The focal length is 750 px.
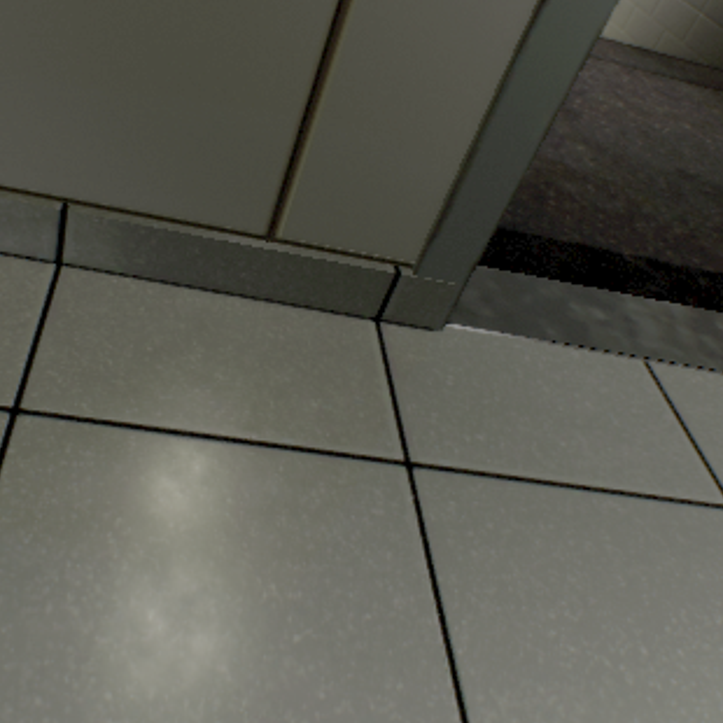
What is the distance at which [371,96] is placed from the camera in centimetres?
95

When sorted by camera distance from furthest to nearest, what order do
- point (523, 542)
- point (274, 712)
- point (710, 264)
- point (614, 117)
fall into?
point (614, 117) → point (710, 264) → point (523, 542) → point (274, 712)

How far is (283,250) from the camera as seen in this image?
1.09 m

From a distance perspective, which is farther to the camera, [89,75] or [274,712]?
[89,75]

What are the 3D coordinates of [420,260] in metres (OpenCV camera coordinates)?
(0.09, -0.16, 1.14)

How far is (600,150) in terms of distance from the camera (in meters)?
2.08

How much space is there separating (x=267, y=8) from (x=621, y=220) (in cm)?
118

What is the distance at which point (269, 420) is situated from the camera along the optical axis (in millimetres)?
985

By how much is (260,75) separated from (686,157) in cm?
173

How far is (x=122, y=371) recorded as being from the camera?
955 mm

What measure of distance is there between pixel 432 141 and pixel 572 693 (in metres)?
0.68

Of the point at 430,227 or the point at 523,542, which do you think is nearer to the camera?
the point at 523,542

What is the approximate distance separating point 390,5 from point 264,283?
442 mm

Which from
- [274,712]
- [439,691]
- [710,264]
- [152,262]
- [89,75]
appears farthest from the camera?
[710,264]

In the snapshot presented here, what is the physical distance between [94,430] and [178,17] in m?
0.51

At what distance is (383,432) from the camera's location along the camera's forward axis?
1.04 m

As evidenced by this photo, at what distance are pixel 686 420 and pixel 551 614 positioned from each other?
0.52m

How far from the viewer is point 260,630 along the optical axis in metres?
0.78

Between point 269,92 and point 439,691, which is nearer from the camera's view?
point 439,691

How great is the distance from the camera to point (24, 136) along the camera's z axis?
920 mm

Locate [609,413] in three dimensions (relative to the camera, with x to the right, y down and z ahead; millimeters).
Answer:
(381, 74, 1241)

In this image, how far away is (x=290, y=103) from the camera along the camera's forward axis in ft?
3.09

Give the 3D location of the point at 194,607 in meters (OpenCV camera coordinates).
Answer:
(-0.17, 0.25, 0.78)
